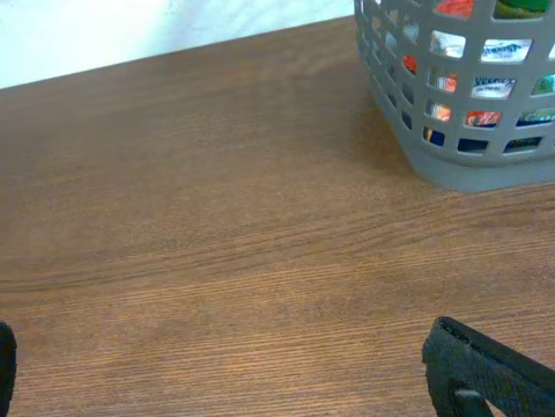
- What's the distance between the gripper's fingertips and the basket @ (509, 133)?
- approx. 23.5 centimetres
